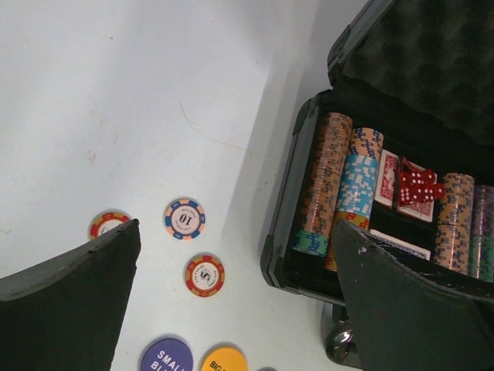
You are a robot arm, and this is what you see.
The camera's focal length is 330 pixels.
The gripper's remaining advance to be level with the case at (445, 69) is 22.5 cm.
With respect to the gripper tips, the lateral displacement of the case at (445, 69) is 21.4 cm right.
